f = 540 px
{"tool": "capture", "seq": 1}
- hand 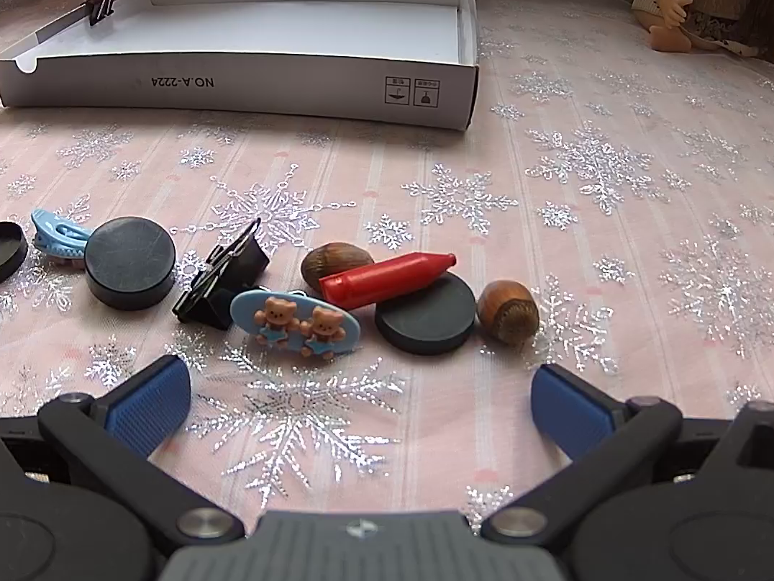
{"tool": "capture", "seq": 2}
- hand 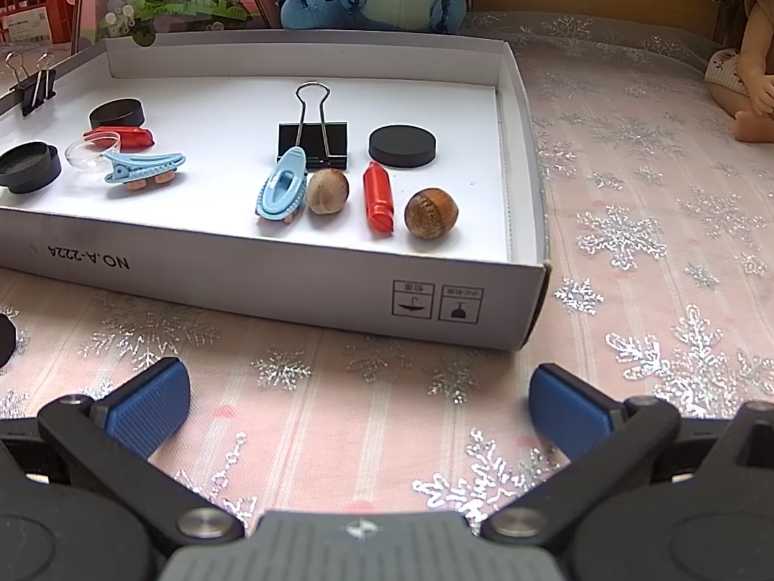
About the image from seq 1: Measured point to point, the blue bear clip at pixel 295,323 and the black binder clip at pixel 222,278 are 1 inch apart.
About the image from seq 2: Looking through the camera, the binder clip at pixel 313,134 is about 10 inches away.
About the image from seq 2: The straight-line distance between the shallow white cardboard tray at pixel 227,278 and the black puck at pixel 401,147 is 5 inches.
